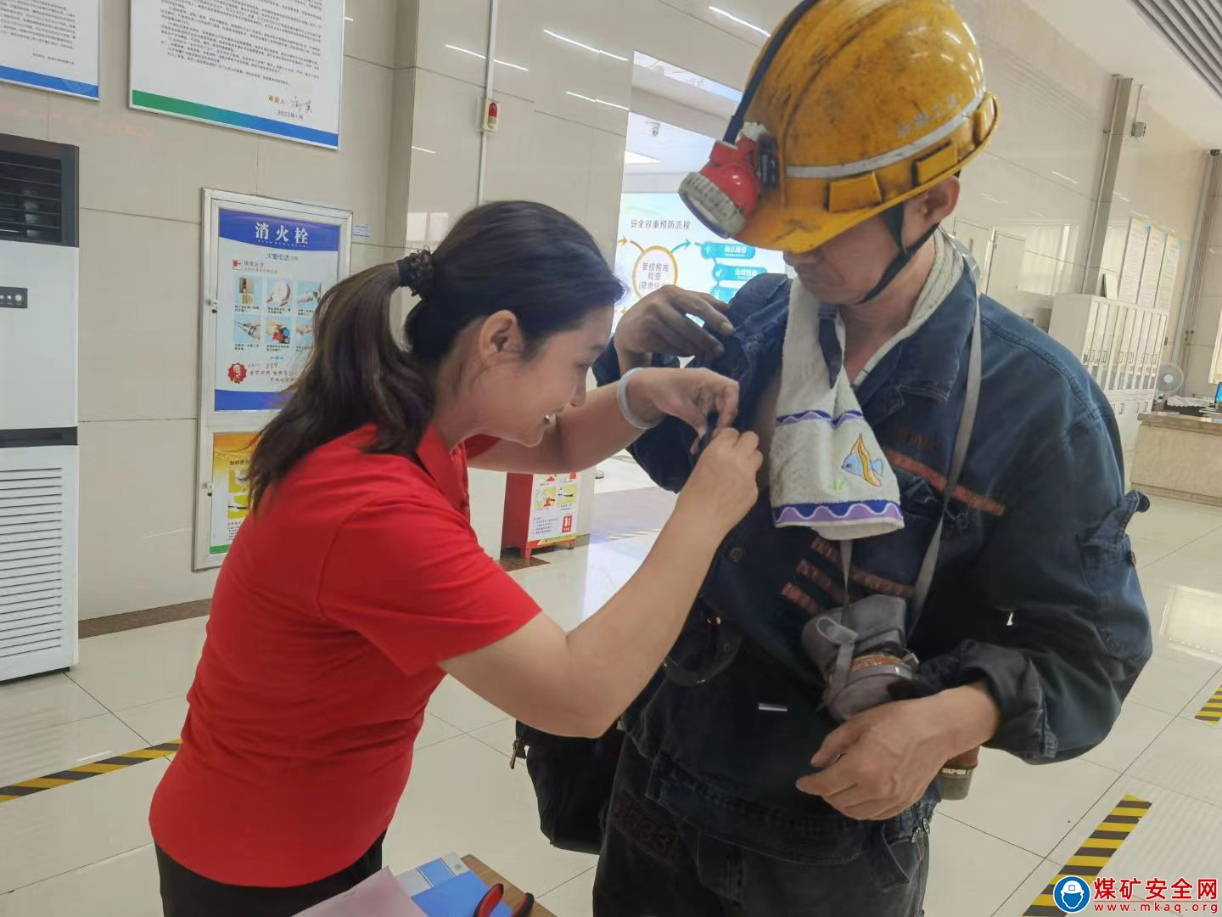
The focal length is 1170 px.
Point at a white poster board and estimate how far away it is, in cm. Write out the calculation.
Position in the image: (253, 338)
Opposite edges: (202, 569), (283, 202)
Span in the image = √((283 - 202)² + (569 - 202)²) = 376 px
Real span ≈ 116.6 cm
Depth = focal length · real span / span in the image = 1170 · 116.6 / 376 = 362.8 cm
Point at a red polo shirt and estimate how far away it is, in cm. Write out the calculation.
Position in the image: (327, 661)
Opposite edges: (224, 881), (436, 434)
Span in the image = √((436 - 224)² + (881 - 434)²) = 495 px
Real span ≈ 57.1 cm
Depth = focal length · real span / span in the image = 1170 · 57.1 / 495 = 135.0 cm
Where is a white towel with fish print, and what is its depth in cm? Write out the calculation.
Position in the image: (835, 422)
Opposite edges: (813, 527), (935, 236)
Span in the image = √((935 - 813)² + (527 - 236)²) = 316 px
Real span ≈ 33.3 cm
Depth = focal length · real span / span in the image = 1170 · 33.3 / 316 = 123.3 cm
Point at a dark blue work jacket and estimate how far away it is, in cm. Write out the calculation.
Position in the image: (982, 600)
Opposite edges: (669, 806), (1099, 390)
Span in the image = √((1099 - 669)² + (806 - 390)²) = 598 px
Real span ≈ 62.8 cm
Depth = focal length · real span / span in the image = 1170 · 62.8 / 598 = 122.9 cm
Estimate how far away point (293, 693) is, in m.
1.35
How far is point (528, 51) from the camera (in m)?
4.19
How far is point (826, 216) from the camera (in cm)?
118.2
